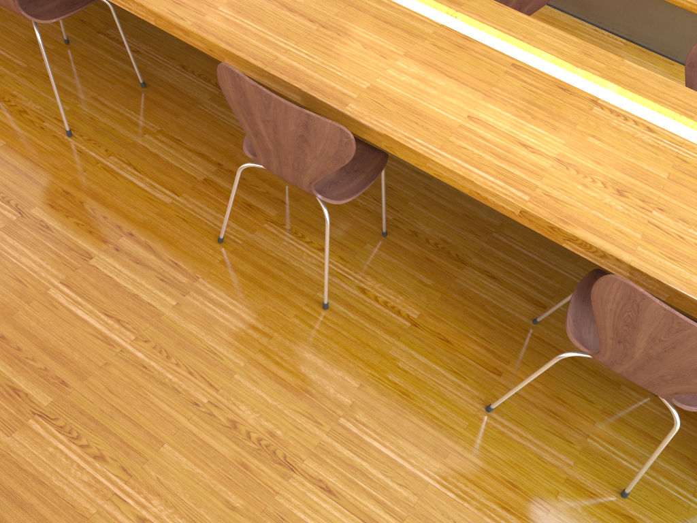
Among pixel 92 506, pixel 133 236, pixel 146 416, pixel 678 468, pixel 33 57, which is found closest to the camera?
pixel 92 506

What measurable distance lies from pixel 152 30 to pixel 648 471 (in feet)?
7.98

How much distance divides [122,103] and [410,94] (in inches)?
49.0

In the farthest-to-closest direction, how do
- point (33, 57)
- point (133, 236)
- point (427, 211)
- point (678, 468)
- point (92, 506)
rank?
point (33, 57), point (427, 211), point (133, 236), point (678, 468), point (92, 506)

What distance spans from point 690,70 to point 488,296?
136 cm

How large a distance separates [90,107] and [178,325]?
1.00 m

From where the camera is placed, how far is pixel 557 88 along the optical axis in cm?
165

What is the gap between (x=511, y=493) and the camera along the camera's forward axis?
62.5 inches

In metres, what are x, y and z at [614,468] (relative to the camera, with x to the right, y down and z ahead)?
(0.74, 0.57, 1.67)

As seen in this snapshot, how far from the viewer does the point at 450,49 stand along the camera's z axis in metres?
1.69

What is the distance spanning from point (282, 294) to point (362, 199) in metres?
0.49

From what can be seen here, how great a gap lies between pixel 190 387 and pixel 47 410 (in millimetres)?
361

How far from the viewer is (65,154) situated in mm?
2078

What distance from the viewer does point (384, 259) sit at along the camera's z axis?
1.99 m

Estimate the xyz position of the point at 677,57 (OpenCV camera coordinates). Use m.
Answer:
(1.91, -1.19, 3.51)

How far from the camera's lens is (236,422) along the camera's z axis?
1604mm

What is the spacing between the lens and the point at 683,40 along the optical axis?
11.3 ft

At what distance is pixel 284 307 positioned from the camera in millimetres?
1832

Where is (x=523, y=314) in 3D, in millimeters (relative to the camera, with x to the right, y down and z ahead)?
(559, 171, 1932)

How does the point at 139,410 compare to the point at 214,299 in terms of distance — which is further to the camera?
the point at 214,299

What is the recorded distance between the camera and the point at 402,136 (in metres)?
1.45

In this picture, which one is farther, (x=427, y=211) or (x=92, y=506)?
(x=427, y=211)

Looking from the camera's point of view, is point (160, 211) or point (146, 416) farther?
point (160, 211)
